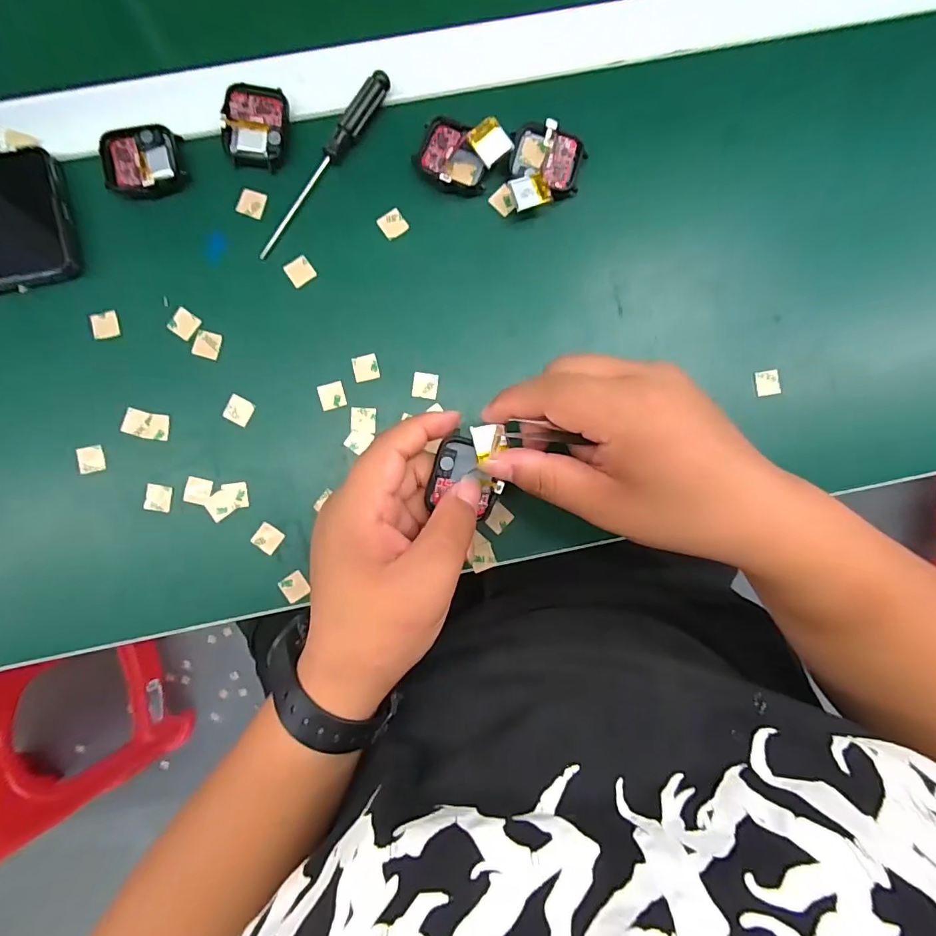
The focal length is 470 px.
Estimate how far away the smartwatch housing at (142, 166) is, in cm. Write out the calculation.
Edges: (101, 161), (183, 162)
Actual size across the view ≈ 4.9 cm
Size in pixels = √((183 − 101)² + (162 − 161)²) = 82 px
Depth = focal length × actual size ÷ size in pixels = 470 × 4.9 ÷ 82 = 28.1 cm
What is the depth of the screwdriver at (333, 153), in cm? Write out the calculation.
Edges: (386, 74), (260, 254)
Actual size across the view ≈ 13.4 cm
Size in pixels = √((386 − 260)² + (254 − 74)²) = 220 px
Depth = focal length × actual size ÷ size in pixels = 470 × 13.4 ÷ 220 = 28.6 cm
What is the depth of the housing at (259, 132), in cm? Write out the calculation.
Edges: (254, 85), (254, 167)
Actual size across the view ≈ 5.0 cm
Size in pixels = 167 − 85 = 82 px
Depth = focal length × actual size ÷ size in pixels = 470 × 5.0 ÷ 82 = 28.7 cm
